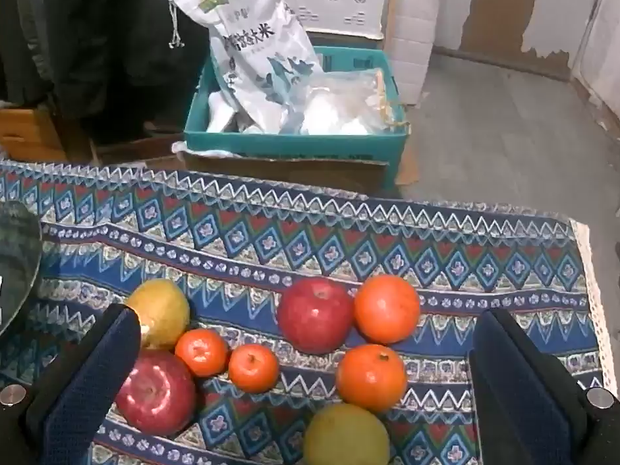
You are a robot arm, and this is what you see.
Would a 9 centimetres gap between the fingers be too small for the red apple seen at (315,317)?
no
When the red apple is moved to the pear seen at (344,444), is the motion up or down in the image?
down
